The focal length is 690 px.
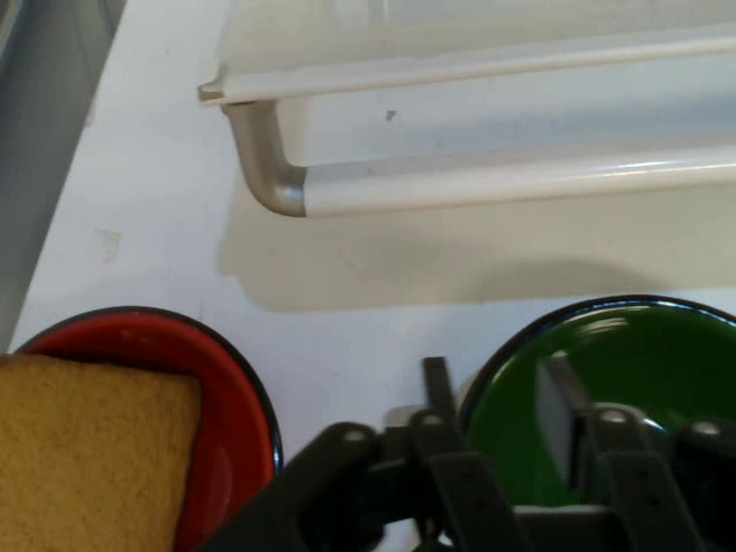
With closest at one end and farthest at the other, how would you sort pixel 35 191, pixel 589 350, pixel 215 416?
1. pixel 589 350
2. pixel 215 416
3. pixel 35 191

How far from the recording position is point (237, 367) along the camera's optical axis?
0.298m

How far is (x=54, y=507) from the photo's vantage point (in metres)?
0.299

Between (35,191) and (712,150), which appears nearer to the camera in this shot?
(712,150)

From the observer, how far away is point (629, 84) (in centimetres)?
37.9

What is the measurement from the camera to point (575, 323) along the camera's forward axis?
286 millimetres

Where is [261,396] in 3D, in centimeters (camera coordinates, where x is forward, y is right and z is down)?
(29.5, -4.5, 5.1)

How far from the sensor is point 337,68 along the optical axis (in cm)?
22.2

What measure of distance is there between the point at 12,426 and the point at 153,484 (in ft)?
0.214

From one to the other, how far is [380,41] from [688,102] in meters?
0.219

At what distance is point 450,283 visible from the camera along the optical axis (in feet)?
1.175

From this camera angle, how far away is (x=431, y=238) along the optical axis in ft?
1.205

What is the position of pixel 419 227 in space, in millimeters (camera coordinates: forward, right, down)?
(371, 27, -26)

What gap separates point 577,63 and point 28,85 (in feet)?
1.897

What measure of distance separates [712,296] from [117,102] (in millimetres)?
347

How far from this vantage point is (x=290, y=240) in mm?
378

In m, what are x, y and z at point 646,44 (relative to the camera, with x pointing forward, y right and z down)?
(0.209, 0.083, -0.069)

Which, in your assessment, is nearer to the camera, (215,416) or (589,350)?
(589,350)

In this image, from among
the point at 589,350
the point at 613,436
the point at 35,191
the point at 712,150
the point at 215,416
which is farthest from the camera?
the point at 35,191

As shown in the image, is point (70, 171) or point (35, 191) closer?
point (70, 171)

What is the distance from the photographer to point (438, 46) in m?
0.222

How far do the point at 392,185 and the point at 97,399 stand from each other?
6.71 inches
